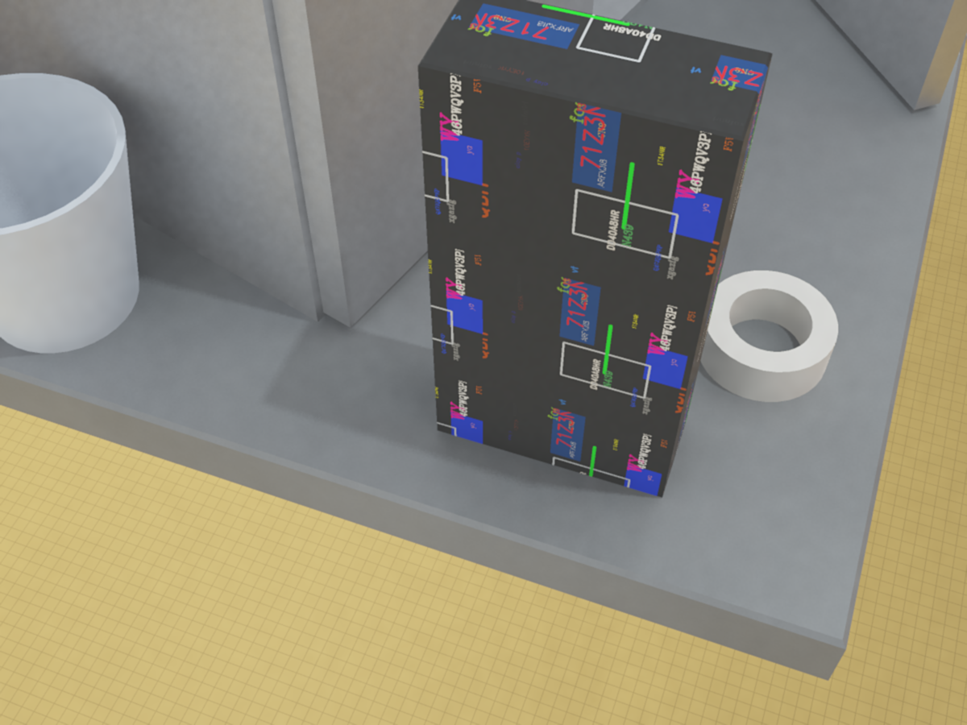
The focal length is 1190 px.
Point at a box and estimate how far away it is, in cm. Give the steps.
Pixel: (578, 227)
Edges: (426, 206), (720, 276)
Size in pixels = √((720 - 426)² + (276 - 206)²) = 302 px
Real size ≈ 8.9 cm
Depth = focal length × real size / size in pixels = 1190 × 8.9 / 302 = 35.1 cm
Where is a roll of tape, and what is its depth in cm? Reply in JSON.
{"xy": [779, 308], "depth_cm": 47.4}
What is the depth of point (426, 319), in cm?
48.2
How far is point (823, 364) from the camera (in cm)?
45.2
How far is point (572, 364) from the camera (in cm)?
38.8
